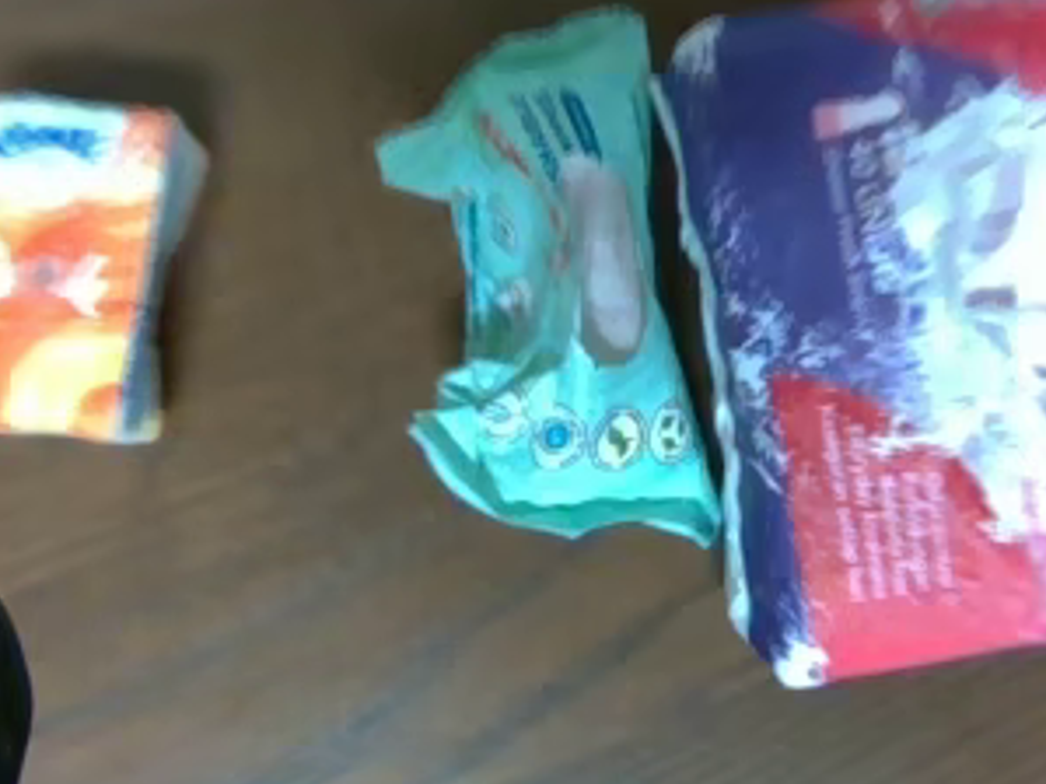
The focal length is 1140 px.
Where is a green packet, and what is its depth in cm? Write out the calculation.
Position in the image: (557, 442)
Edges: (499, 44), (576, 535)
Size in the image = √((576 − 499)² + (535 − 44)²) = 497 px
Actual size ≈ 11.0 cm
Depth = focal length × actual size / size in the image = 1140 × 11.0 / 497 = 25.2 cm
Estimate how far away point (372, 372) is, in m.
0.279
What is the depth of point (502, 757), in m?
0.262
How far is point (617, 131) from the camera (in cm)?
25.3
